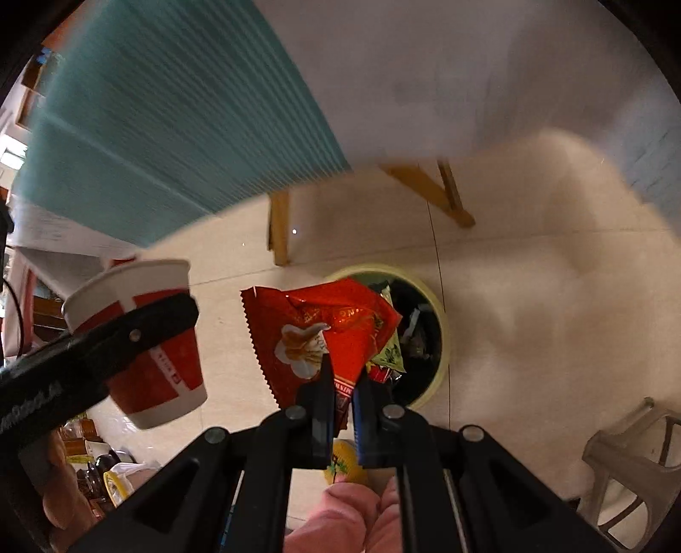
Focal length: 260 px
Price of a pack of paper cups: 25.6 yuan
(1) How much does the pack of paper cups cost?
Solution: 25.6 yuan
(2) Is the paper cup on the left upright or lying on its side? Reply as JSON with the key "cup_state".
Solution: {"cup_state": "upright"}
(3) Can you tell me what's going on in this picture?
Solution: A black gripper holds a crumpled red wrapper over a round bin with rubbish in it, while a red and white paper cup is held at the left above a pale tiled floor.
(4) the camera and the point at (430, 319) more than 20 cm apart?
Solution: Yes
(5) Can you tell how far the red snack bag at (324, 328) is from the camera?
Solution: 12 cm
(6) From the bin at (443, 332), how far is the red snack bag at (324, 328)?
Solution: 26 cm
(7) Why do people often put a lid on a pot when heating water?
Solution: A lid traps heat and steam, so the water boils sooner and uses less energy.
